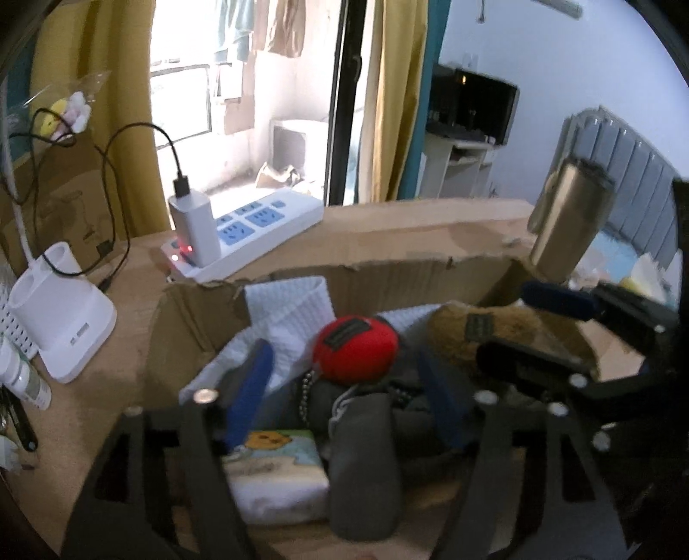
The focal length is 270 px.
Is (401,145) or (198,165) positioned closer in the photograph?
(401,145)

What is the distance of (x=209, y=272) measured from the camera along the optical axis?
21.6 cm

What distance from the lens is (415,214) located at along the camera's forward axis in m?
0.36

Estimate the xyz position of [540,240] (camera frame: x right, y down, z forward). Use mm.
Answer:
(266, -51, 278)

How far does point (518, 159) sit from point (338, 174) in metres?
1.46

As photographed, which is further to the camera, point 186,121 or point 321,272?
point 186,121

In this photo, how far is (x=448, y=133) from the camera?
3.494 feet

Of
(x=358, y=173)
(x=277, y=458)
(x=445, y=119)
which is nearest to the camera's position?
(x=277, y=458)

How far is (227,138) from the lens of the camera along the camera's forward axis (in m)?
1.86

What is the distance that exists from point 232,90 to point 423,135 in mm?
1716

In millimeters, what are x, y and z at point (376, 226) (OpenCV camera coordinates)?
(44, -67, 332)

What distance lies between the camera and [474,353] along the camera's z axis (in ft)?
0.40

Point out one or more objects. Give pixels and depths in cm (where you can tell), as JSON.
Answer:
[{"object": "brown plush toy", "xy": [495, 331]}, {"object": "white waffle cloth", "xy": [289, 311], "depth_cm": 13.8}, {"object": "tissue pack", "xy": [274, 468], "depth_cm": 7.6}, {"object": "cardboard box", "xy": [387, 267], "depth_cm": 16.1}, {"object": "white power strip", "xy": [254, 227], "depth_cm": 26.0}, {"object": "red plush ball", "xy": [358, 349], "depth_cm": 13.1}]

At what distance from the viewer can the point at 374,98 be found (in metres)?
0.76

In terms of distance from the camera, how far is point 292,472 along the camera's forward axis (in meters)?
0.07

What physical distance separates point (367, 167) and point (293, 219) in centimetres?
75.6

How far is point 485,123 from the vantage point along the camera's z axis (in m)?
1.30

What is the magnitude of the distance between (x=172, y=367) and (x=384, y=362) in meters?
0.12
